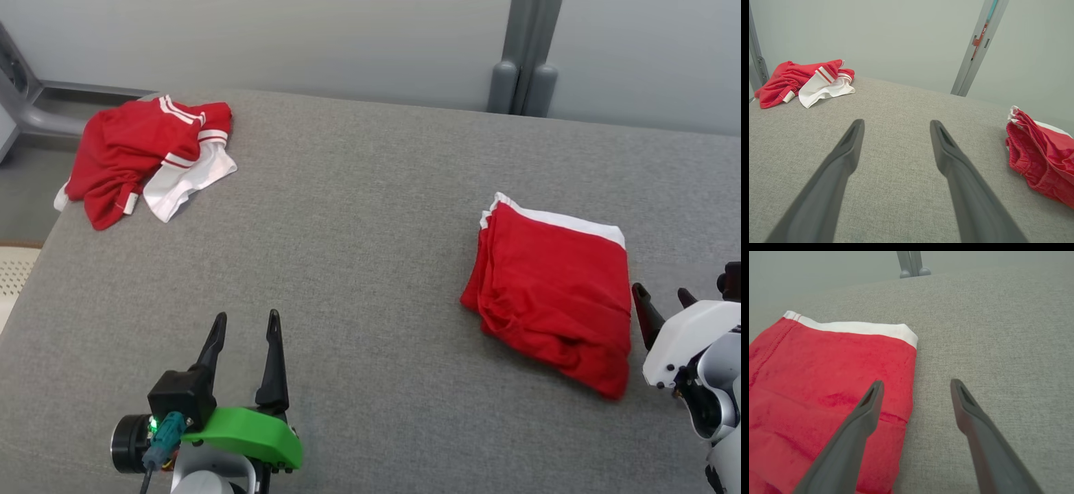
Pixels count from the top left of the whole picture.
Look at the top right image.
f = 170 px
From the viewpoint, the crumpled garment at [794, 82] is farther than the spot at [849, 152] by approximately 233 mm.
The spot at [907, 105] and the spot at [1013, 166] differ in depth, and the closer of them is the spot at [1013, 166].
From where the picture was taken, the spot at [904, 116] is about 326 mm away.
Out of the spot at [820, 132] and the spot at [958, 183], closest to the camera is the spot at [958, 183].
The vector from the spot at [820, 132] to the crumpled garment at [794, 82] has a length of 150 mm.
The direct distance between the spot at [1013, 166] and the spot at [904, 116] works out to 191 mm.
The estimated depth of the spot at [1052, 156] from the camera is 224 mm.
